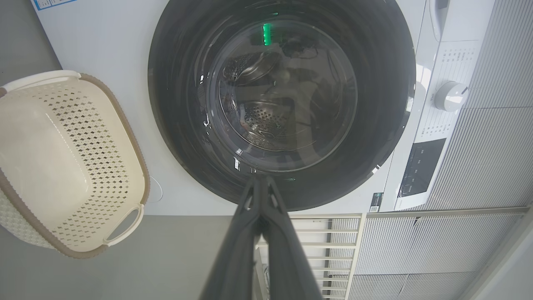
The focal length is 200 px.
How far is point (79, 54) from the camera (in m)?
0.371
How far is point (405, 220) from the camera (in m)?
0.755
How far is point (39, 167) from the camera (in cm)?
36.0
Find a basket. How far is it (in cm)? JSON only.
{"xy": [75, 179], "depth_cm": 42.3}
